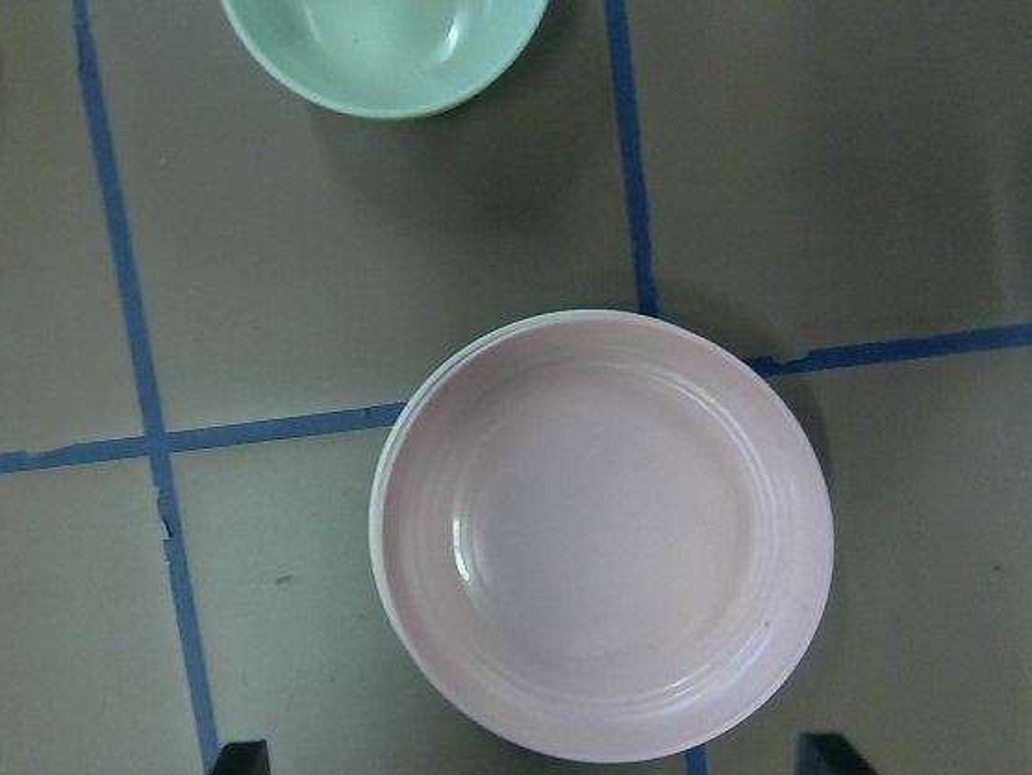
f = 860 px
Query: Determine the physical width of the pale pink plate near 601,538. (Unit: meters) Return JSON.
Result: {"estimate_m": 0.221}
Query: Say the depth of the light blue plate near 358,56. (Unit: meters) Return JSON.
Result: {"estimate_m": 0.402}
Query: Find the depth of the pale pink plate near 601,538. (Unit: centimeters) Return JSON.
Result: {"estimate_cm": 43.1}
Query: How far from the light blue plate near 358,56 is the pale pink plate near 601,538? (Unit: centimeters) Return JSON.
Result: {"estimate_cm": 26.0}
